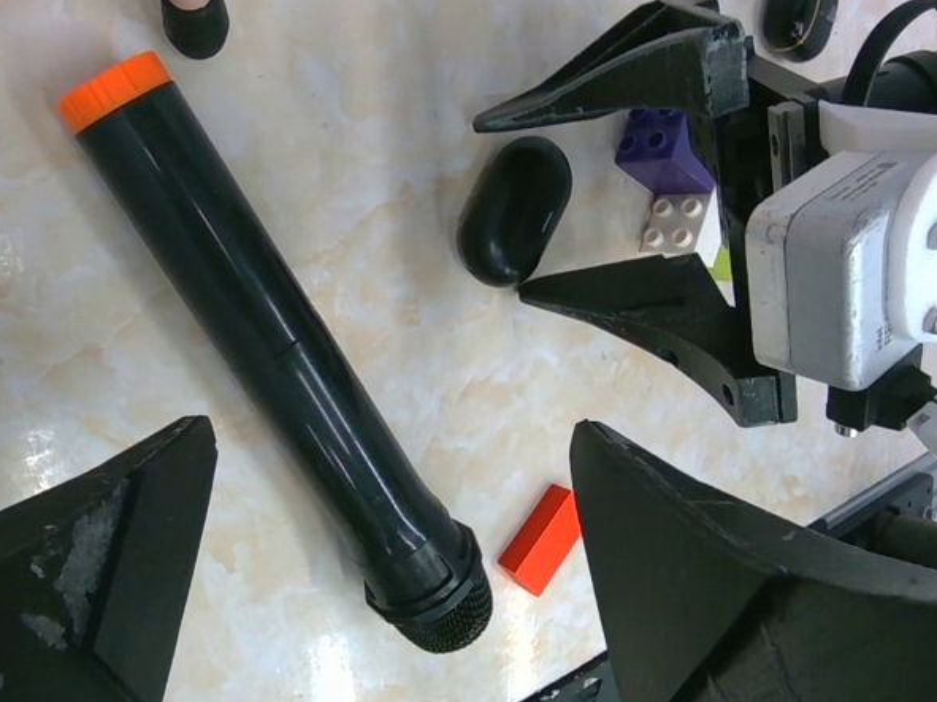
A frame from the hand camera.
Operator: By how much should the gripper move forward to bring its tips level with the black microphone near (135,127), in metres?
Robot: 0.09 m in the pointing direction.
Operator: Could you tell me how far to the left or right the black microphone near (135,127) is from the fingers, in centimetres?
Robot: 7 cm to the left, roughly.
